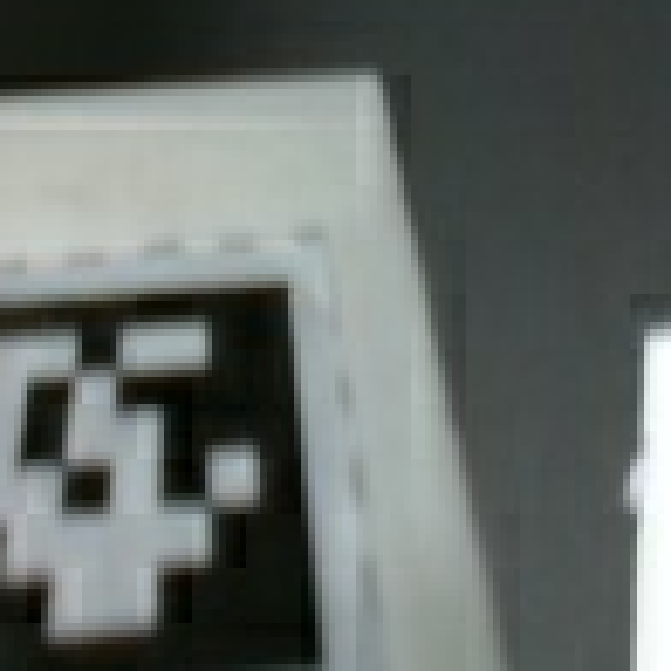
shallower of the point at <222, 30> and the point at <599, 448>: the point at <222, 30>
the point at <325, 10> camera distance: 0.118 metres
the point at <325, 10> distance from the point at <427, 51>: 0.012 metres
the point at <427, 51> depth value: 0.121 metres
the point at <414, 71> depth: 0.121 metres
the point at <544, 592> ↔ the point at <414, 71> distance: 0.045 metres
